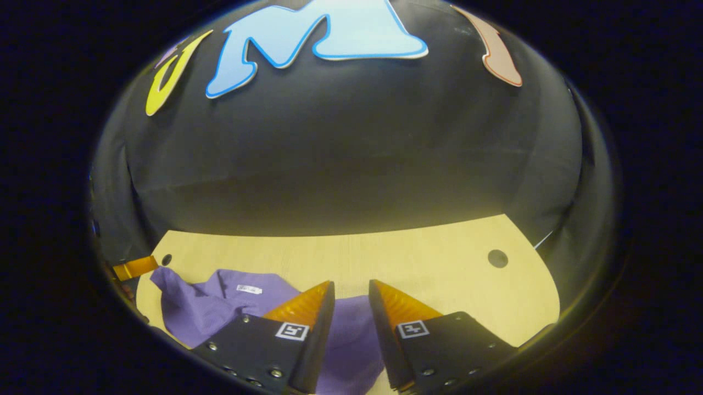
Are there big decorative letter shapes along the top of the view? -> Yes, there are large colourful letter shapes up there.
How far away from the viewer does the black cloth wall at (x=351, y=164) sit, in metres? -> 0.272 metres.
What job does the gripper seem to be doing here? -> It looks like it's handling a garment laid on a table, possibly to fold or straighten it.
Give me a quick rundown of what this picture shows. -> A fisheye view of a two-jaw gripper over a purple garment on a light wooden table, with a dark backdrop and colourful letters behind it.
